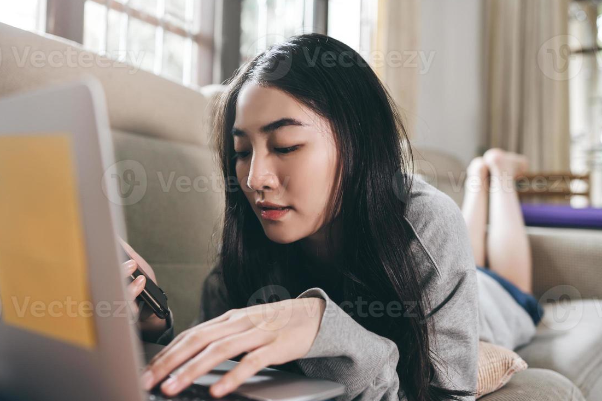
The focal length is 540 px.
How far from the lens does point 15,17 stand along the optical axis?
130 cm

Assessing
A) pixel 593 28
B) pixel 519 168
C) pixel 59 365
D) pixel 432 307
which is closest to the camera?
pixel 59 365

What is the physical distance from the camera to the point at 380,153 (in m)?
0.72

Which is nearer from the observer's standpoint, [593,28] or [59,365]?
[59,365]

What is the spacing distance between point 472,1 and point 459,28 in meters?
0.19

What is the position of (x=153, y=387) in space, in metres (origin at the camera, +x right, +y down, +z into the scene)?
(-0.11, 0.14, 0.42)

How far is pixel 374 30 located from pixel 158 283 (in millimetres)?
2028

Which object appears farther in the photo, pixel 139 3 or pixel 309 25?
pixel 309 25

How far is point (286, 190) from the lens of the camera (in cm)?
66

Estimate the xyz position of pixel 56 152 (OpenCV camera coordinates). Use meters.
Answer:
(-0.14, -0.03, 0.31)

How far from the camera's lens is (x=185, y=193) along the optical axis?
116 centimetres

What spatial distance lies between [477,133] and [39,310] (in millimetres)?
3339

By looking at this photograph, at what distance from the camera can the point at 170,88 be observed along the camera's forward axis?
1258 mm

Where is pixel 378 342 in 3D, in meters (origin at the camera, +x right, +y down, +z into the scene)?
(0.08, 0.14, 0.54)

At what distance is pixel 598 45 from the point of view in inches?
119

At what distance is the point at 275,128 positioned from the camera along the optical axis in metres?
0.66

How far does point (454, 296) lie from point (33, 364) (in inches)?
18.0

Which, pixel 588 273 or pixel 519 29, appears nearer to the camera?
pixel 588 273

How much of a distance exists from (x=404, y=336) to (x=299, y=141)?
26 centimetres

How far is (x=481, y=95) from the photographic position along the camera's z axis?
338 cm

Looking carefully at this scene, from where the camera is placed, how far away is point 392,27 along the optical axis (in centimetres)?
263

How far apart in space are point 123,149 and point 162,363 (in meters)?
0.70

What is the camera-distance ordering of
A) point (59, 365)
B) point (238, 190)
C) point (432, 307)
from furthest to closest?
1. point (238, 190)
2. point (432, 307)
3. point (59, 365)
